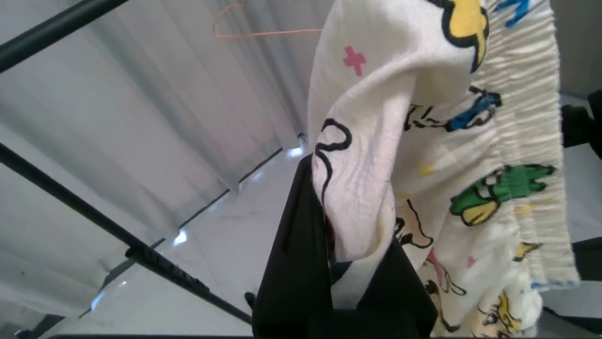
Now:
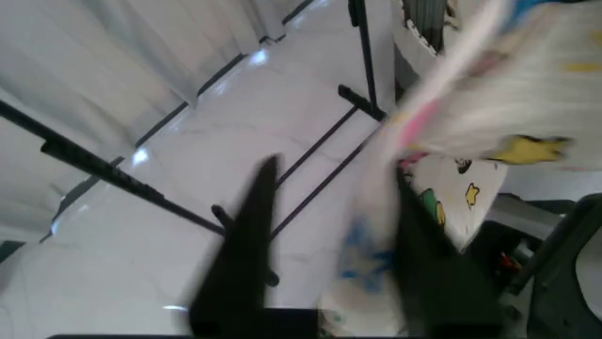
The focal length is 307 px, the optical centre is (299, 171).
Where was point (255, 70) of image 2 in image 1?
[291, 160]
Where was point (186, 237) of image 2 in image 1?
[218, 325]
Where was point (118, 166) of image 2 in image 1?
[159, 246]
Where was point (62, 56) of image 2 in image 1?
[133, 153]
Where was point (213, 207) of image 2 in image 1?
[247, 295]
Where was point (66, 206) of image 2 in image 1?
[108, 282]
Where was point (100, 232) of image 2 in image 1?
[136, 311]
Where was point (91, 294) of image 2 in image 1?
out of view
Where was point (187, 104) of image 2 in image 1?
[229, 190]
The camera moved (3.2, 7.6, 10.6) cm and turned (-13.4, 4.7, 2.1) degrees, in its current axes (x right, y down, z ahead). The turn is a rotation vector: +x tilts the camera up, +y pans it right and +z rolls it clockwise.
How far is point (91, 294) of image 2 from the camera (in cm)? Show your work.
In image 1: out of view, so can't triangulate
Depth by eye ≈ 121.3 cm
